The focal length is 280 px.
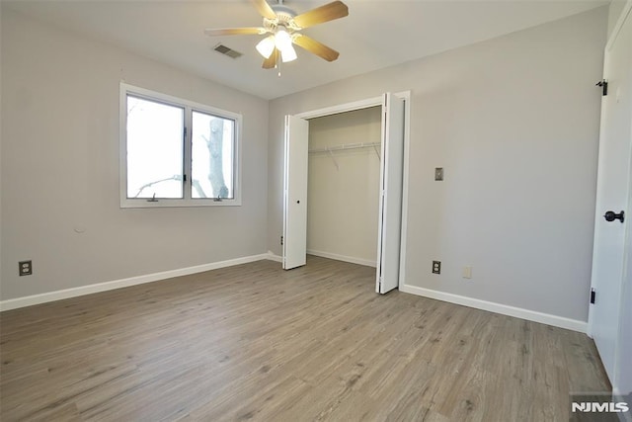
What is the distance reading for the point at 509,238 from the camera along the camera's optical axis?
263 cm

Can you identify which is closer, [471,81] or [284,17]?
[284,17]

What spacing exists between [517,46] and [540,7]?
1.15 feet

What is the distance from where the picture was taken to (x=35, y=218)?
8.59 ft

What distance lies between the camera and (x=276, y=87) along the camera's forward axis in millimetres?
4129

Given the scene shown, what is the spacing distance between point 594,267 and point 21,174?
16.1 feet

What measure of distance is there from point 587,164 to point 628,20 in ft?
3.37

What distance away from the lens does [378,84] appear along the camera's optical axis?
3.45 m

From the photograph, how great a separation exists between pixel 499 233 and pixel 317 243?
306 cm

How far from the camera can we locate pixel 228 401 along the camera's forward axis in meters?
1.46

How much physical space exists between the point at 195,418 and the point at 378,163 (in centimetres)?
383

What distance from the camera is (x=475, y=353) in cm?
198

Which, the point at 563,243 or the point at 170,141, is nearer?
the point at 563,243

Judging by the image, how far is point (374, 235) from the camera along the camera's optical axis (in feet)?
14.6

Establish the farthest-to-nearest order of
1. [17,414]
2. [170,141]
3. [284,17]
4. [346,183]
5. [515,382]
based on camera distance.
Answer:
[346,183], [170,141], [284,17], [515,382], [17,414]

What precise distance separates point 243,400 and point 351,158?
3851mm

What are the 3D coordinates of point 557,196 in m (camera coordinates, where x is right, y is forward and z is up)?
(2.06, 2.41, 0.13)

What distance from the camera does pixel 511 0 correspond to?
217 cm

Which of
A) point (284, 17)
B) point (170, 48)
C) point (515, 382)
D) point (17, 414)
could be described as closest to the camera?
point (17, 414)

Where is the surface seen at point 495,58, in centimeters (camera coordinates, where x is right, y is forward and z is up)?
(170, 268, 144)

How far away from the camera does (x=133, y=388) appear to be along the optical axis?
154 centimetres

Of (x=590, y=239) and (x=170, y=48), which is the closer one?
(x=590, y=239)

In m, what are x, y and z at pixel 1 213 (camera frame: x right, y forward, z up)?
(-2.73, 2.45, -0.03)
